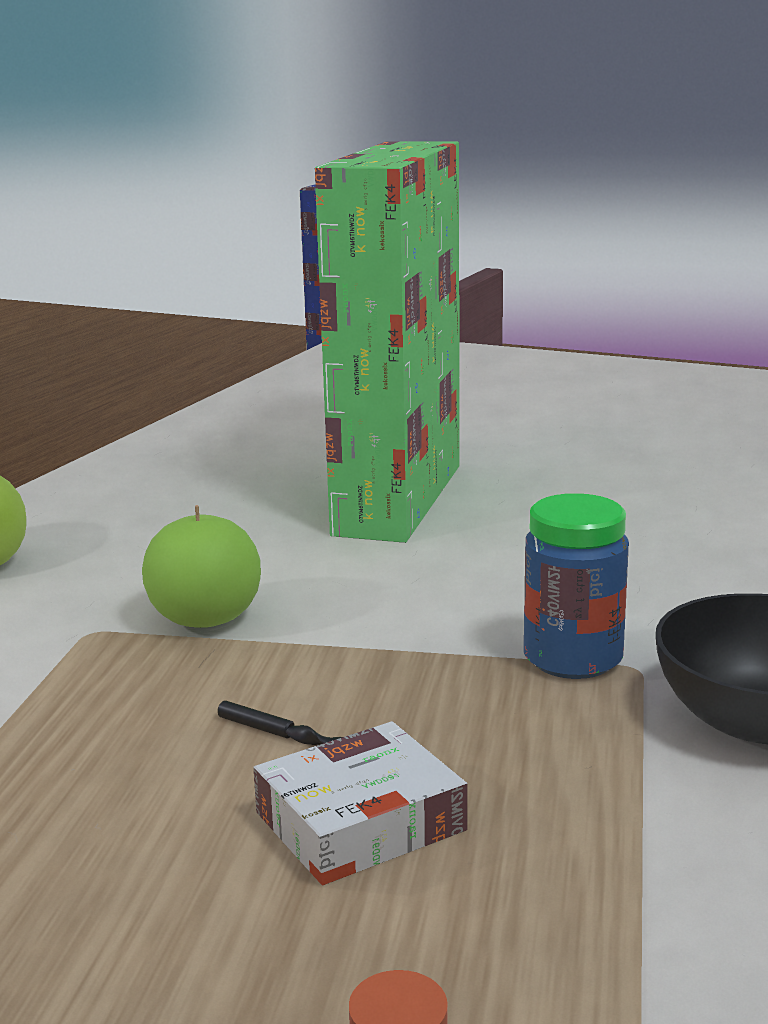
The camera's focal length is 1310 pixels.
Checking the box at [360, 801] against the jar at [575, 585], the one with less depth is the box.
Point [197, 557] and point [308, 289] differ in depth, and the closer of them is point [197, 557].
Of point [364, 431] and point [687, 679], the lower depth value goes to point [687, 679].
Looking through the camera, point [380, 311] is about 93.1 cm away.
